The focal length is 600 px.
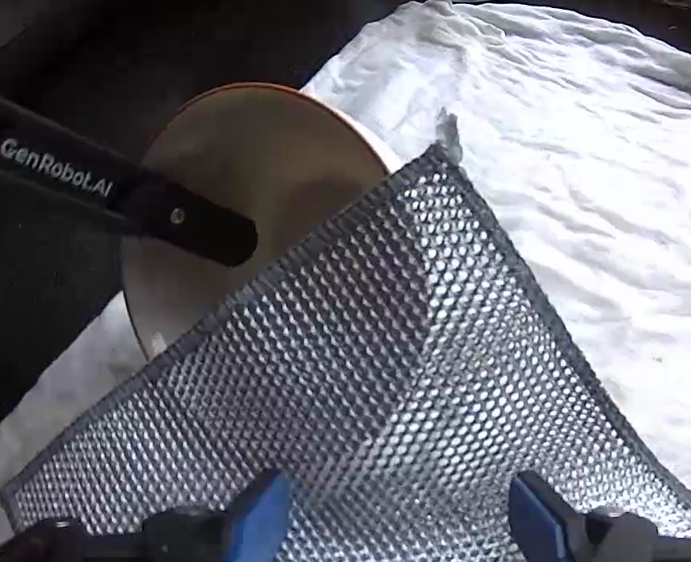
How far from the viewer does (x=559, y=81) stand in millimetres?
298

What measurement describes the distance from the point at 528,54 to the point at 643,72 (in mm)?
66

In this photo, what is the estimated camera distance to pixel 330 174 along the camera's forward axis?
16.9 cm

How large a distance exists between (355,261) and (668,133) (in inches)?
7.97

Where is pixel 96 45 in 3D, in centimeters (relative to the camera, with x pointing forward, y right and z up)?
(46.8, -21.9, 20.7)

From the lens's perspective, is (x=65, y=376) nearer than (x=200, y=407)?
No

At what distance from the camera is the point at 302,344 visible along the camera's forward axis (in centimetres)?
14.3

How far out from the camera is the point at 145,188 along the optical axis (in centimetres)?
15.4

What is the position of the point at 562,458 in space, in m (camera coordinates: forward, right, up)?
(0.147, 0.057, -0.046)

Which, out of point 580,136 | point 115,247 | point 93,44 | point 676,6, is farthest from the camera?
point 93,44

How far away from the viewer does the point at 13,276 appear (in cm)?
30.0

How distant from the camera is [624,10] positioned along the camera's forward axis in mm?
341

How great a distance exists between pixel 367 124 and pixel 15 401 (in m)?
0.22

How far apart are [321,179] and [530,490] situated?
104 mm

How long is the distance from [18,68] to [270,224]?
35.3 centimetres

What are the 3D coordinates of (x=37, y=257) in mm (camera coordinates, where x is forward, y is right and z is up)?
(304, -171, 16)

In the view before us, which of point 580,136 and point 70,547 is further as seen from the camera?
point 580,136

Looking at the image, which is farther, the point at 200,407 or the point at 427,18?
the point at 427,18

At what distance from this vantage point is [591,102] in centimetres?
28.2

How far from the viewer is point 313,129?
163 millimetres

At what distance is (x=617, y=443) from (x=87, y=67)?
0.47 m

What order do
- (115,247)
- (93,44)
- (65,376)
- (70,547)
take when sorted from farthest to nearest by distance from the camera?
(93,44) → (115,247) → (65,376) → (70,547)

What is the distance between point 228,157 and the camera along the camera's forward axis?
180 mm
